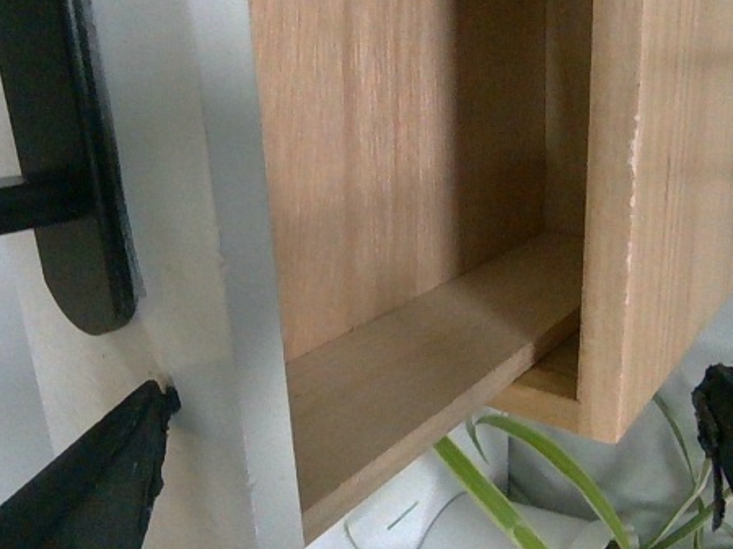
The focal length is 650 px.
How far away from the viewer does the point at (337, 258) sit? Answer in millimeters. 196 millimeters
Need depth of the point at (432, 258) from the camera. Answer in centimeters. 23.4 centimeters
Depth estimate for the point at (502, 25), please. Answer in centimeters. 24.7 centimeters
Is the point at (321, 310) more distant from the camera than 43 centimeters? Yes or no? No
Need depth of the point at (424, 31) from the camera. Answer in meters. 0.210 meters
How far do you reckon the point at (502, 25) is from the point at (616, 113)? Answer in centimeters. 11.8 centimeters
